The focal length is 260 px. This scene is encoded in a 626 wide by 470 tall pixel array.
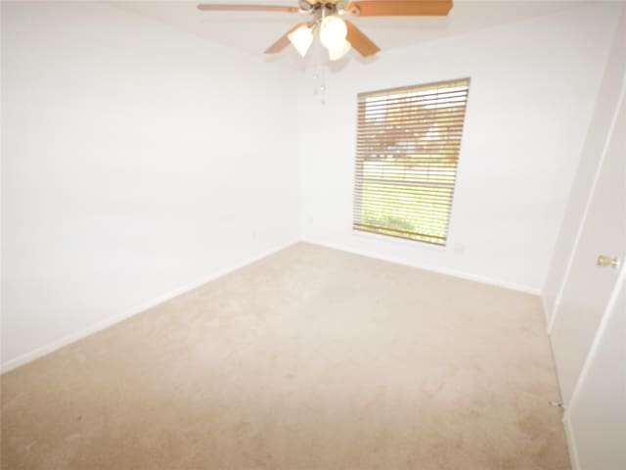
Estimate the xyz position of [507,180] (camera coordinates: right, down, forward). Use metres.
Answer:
(1.79, -0.50, 2.38)

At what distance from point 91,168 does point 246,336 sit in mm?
1625

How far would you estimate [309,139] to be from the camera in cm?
348

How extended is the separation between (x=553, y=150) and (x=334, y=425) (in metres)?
2.66

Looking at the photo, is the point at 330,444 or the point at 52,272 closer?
the point at 330,444

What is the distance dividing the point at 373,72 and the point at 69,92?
264cm

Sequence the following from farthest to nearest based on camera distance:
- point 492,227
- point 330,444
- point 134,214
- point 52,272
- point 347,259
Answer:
point 347,259 > point 492,227 > point 134,214 > point 52,272 > point 330,444

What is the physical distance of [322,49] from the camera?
2.59 meters

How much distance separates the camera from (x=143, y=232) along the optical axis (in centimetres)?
217

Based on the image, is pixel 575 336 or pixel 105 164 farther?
pixel 105 164

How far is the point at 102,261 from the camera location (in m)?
1.97

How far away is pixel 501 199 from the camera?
2.45 meters

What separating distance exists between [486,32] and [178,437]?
3.59 m

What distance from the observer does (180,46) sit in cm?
216

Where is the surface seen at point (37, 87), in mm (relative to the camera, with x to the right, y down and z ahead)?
(-1640, -877, 1540)

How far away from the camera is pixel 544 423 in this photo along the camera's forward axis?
131cm

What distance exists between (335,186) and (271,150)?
94cm

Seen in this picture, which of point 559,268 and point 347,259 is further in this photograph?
point 347,259

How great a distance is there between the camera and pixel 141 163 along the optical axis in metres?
2.07

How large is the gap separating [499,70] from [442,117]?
525mm

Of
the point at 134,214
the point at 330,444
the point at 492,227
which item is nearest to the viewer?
the point at 330,444

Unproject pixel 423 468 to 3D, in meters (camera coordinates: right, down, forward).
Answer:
(0.48, 1.02, 1.13)

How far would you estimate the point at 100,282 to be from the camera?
6.52ft
